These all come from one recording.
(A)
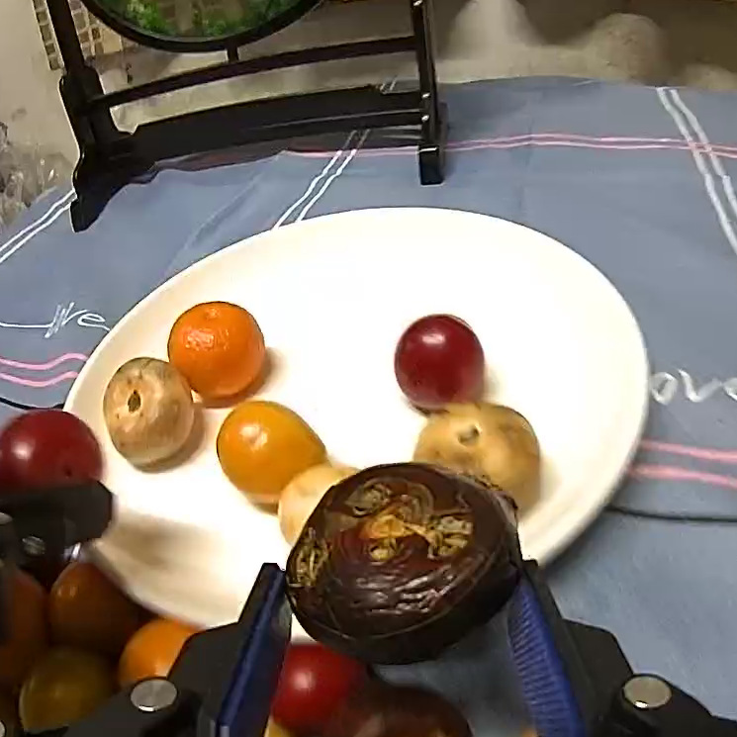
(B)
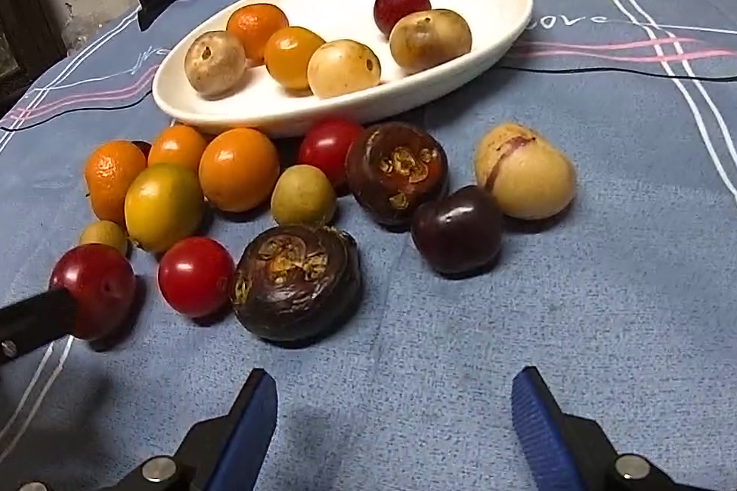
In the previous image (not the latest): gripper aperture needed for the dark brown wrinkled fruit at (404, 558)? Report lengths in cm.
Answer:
About 4.1 cm across.
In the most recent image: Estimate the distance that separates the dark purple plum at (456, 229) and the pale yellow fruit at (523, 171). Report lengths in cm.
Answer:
~3.1 cm
